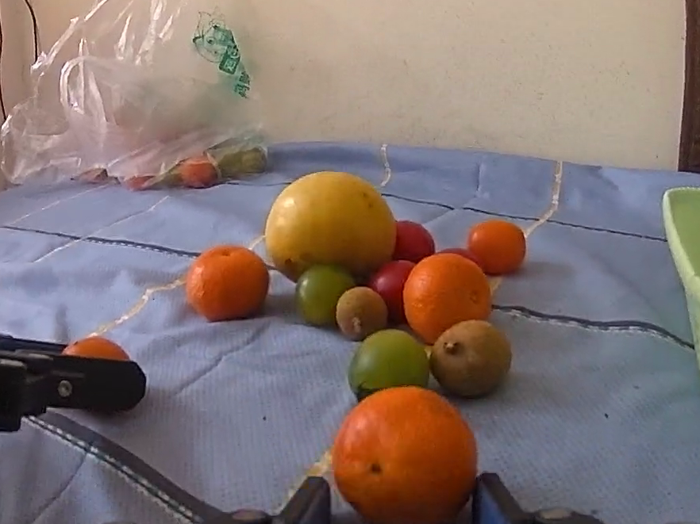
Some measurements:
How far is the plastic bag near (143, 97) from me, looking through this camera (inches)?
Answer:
18.9 in
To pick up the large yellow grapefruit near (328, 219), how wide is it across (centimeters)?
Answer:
6.3 cm
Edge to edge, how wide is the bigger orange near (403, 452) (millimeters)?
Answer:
36 mm
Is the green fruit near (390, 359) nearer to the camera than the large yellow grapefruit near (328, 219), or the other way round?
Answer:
The green fruit
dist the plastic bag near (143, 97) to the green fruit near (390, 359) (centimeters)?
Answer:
43.4 cm
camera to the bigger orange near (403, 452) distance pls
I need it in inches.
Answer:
5.2 in
